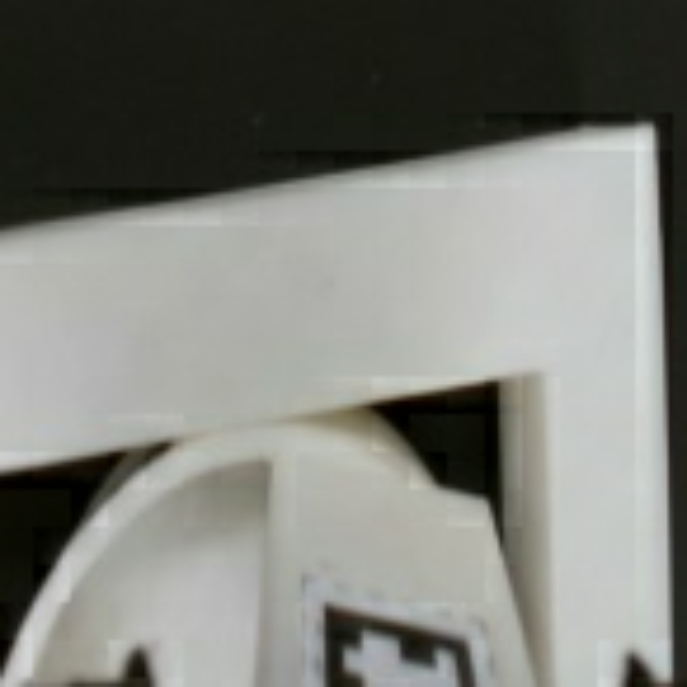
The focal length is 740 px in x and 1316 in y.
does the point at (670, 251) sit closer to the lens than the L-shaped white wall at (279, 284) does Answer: no
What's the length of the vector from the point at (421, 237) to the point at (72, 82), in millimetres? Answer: 70 millimetres
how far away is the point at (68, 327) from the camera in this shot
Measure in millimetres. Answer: 116 millimetres
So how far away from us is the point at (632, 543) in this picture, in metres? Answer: 0.126 metres
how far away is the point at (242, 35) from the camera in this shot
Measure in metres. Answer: 0.142 metres
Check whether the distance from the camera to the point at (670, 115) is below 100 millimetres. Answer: no
